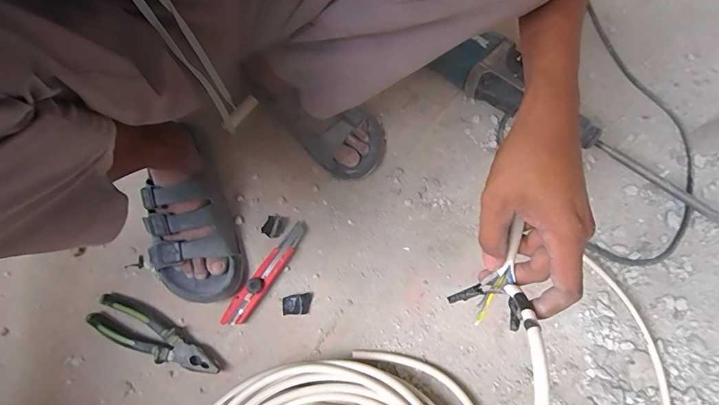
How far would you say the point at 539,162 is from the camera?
10.58 inches

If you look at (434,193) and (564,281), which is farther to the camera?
(434,193)

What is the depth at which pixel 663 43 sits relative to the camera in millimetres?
662

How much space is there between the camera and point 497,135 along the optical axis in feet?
2.012

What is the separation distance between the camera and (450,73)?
0.630 metres

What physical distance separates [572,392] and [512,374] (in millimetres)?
80

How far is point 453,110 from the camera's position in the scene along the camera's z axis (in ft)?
2.090

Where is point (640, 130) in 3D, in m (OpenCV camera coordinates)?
(0.447, -0.115, 0.613)

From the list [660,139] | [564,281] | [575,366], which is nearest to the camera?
[564,281]

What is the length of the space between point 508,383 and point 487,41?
485mm

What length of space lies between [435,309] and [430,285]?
0.033 metres

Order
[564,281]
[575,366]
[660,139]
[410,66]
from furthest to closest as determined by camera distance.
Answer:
[660,139]
[575,366]
[410,66]
[564,281]

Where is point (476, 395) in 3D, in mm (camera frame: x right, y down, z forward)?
(152, 250, 507)

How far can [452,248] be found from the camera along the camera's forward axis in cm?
56.8

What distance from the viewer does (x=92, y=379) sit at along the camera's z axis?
0.529 metres

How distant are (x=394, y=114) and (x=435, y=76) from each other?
0.099 metres

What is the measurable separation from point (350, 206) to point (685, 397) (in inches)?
19.82

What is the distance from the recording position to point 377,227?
0.582m

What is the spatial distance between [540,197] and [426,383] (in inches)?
13.62

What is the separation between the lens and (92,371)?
1.747 ft

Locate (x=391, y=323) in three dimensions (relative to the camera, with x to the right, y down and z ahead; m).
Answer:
(0.045, 0.166, 0.539)

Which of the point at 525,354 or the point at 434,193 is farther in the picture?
the point at 434,193
